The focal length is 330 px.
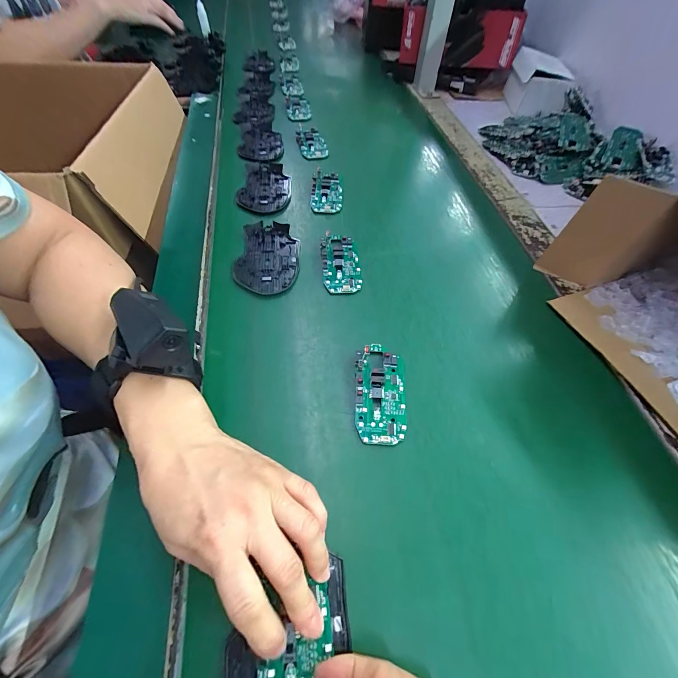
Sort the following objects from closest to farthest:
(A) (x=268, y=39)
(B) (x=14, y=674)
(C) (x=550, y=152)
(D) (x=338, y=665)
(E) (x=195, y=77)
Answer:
(D) (x=338, y=665) < (B) (x=14, y=674) < (C) (x=550, y=152) < (E) (x=195, y=77) < (A) (x=268, y=39)

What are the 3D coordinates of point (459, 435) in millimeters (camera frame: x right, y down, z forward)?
(105, 84, 287)

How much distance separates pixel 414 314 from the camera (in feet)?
1.163

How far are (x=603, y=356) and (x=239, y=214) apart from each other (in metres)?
0.447

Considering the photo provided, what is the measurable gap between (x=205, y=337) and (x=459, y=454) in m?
0.262

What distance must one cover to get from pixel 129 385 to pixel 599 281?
47.2cm

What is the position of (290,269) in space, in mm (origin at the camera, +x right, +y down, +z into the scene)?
(-57, -80, 382)

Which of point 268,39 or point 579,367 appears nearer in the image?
point 579,367

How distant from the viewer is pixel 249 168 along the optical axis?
0.470 meters

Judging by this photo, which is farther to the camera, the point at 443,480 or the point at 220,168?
the point at 220,168

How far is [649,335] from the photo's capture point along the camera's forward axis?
0.336 metres

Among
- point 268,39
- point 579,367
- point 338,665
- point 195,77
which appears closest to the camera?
point 338,665

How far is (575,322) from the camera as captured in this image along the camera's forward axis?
0.356m

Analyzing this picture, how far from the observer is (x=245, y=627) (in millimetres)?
170

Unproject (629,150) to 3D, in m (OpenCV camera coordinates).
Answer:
(0.433, -0.281, 0.490)

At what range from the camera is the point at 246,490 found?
197mm

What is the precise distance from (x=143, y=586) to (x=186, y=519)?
8.5cm

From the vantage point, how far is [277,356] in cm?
32.4

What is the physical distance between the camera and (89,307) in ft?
0.825

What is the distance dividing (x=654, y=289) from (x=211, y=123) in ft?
2.121

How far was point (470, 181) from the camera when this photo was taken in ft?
1.656

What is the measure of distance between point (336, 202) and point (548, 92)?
1.456 feet

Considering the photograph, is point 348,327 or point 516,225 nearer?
point 348,327
